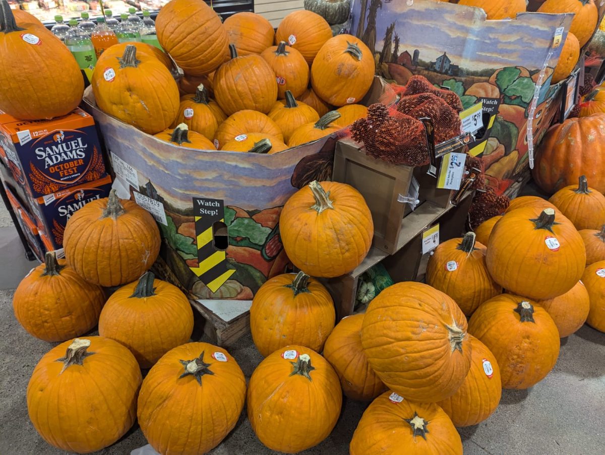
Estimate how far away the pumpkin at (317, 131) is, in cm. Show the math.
Edges: (287, 143), (341, 116)
True size ≈ 28.2 cm
Size in pixels = √((341 − 287)² + (143 − 116)²) = 60 px
Focal length ≈ 400 px
Distance from the camera = focal length × true size / size in pixels = 400 × 28.2 / 60 = 188.0 cm
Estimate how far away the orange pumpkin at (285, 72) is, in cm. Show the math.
Edges: (278, 43), (299, 96)
True size ≈ 33.0 cm
Size in pixels = √((299 − 278)² + (96 − 43)²) = 57 px
Distance from the camera = focal length × true size / size in pixels = 400 × 33.0 / 57 = 231.6 cm
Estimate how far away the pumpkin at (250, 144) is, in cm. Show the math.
Edges: (225, 142), (287, 147)
True size ≈ 27.3 cm
Size in pixels = √((287 − 225)² + (147 − 142)²) = 62 px
Distance from the camera = focal length × true size / size in pixels = 400 × 27.3 / 62 = 176.1 cm
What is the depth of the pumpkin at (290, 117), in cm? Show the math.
Edges: (284, 141), (319, 114)
True size ≈ 23.8 cm
Size in pixels = √((319 − 284)² + (141 − 114)²) = 44 px
Distance from the camera = focal length × true size / size in pixels = 400 × 23.8 / 44 = 216.4 cm
